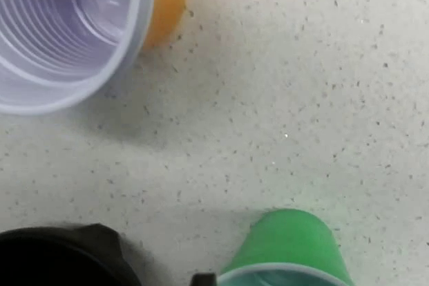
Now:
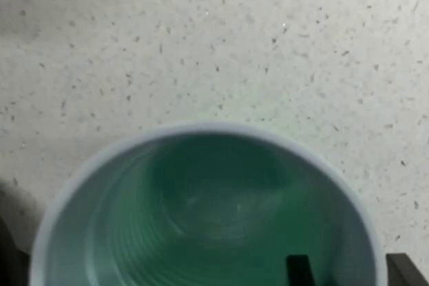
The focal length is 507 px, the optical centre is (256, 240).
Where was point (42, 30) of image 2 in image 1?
[168, 144]
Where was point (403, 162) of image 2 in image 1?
[428, 244]
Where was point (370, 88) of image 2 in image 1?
[405, 191]
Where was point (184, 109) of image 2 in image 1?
[265, 200]
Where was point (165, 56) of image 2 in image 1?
[254, 163]
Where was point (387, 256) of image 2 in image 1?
moved
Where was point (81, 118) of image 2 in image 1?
[190, 203]
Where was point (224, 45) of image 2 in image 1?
[297, 157]
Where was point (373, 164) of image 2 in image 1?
[405, 244]
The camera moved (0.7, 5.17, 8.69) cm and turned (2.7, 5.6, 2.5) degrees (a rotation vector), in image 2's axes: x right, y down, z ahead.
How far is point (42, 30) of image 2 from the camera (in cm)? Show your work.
Match in image 1: (168, 144)
Lens distortion: small
Without the rotation = (168, 144) rotated by (-2.7, -5.6, -2.5) degrees = (113, 172)
Disparity in y = 172 − 30 = 142 px
Pixels from centre = 172 − 240 = -68 px
Depth = (focal length × move down − pixels from centre × move ahead) / disparity = (507 × 5.17 − (-68) × 8.69) / 142 = (2621.19 − (-590.92)) / 142 = 3212.11 / 142 = 22.6 cm
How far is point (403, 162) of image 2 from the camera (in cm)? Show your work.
Match in image 1: (428, 244)
Lens distortion: small
Without the rotation = (428, 244) rotated by (-2.7, -5.6, -2.5) degrees = (375, 261)
Disparity in y = 261 − 162 = 99 px
Pixels from centre = 261 − 240 = 21 px
Depth = (focal length × move down − pixels from centre × move ahead) / disparity = (507 × 5.17 − 21 × 8.69) / 99 = (2621.19 − 182.49) / 99 = 2438.7 / 99 = 24.6 cm
